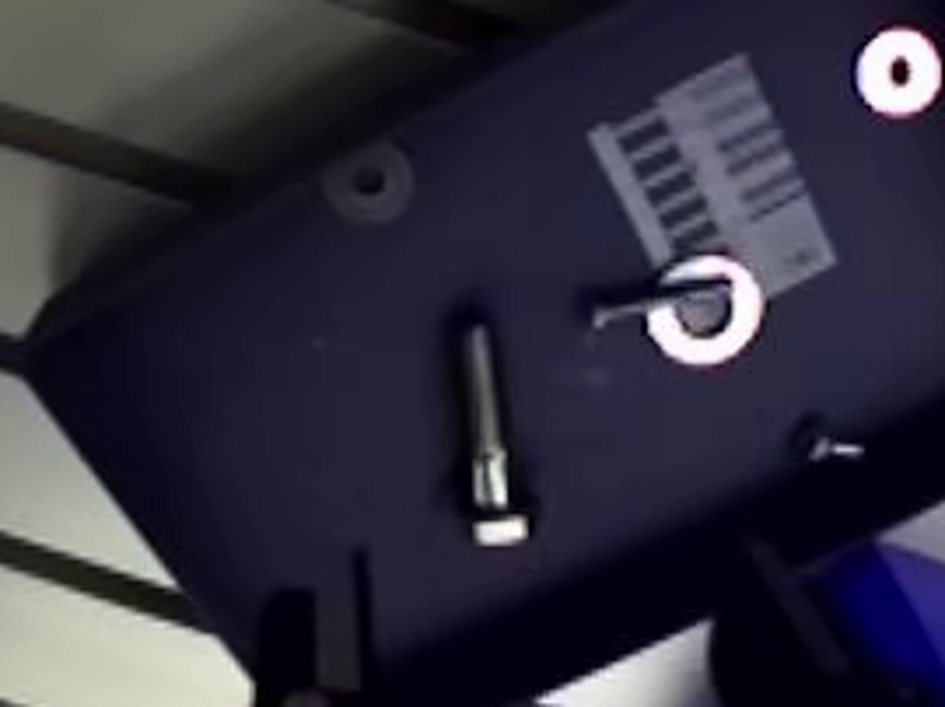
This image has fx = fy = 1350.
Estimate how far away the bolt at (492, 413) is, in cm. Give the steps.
Real size ≈ 4.4 cm
Opposite edges: (488, 329), (500, 542)
Size in the image = sqrt((500 - 488)^2 + (542 - 329)^2) = 213 px
Distance from the camera = focal length * real size / size in the image = 1350 * 4.4 / 213 = 27.9 cm
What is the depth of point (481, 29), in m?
0.259
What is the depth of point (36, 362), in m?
0.261
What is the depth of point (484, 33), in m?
0.259
